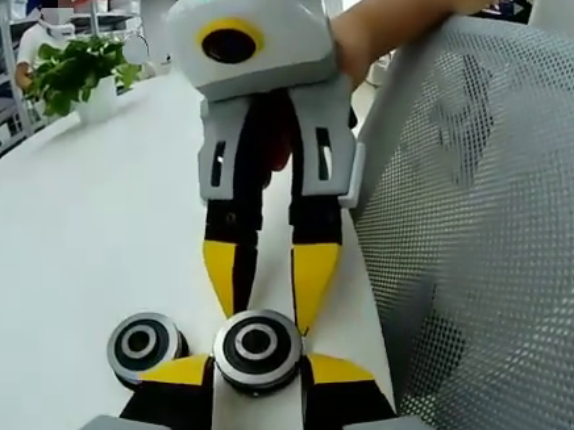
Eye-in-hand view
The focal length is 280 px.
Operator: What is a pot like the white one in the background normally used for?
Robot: Holding a growing plant
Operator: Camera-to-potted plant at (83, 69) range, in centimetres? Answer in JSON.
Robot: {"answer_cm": 53.4}
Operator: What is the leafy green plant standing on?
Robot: The white table
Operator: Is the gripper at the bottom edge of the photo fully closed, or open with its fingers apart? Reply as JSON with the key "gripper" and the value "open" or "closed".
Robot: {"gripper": "open"}
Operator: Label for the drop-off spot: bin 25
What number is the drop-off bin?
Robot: The drop-off bin is number 25.
